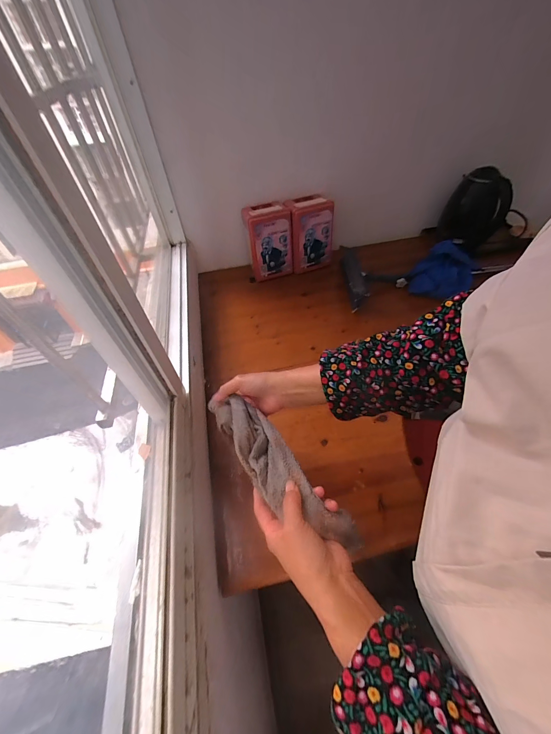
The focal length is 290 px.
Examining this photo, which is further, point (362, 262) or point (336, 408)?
point (362, 262)

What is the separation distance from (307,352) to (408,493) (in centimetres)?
41.4

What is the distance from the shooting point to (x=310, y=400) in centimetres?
42.1

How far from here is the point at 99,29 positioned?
0.634 m

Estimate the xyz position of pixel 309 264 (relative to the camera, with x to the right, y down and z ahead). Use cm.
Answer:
(12.1, -36.9, 103.0)

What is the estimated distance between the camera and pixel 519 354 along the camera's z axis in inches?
6.32

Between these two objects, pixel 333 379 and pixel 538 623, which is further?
pixel 333 379

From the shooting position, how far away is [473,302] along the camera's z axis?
286mm

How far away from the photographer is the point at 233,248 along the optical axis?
3.534 ft

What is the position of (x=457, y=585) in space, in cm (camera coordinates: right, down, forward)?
(12.1, 14.6, 19.1)

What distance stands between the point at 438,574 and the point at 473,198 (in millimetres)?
1225

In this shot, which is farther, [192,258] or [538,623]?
[192,258]

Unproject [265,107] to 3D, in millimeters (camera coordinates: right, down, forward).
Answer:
(-14, -356, 393)

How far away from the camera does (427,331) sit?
0.330 m

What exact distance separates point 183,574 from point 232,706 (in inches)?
10.45

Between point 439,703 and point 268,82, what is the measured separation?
1.947 ft

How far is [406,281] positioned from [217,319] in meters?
0.617

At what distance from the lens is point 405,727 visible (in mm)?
190

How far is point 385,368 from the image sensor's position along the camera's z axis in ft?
1.185

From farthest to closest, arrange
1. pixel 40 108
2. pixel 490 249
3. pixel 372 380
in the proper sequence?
pixel 490 249
pixel 40 108
pixel 372 380

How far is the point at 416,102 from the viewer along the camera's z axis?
2.198 feet

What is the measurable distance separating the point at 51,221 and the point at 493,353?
37.4 centimetres

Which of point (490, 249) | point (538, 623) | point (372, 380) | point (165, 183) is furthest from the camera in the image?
point (490, 249)
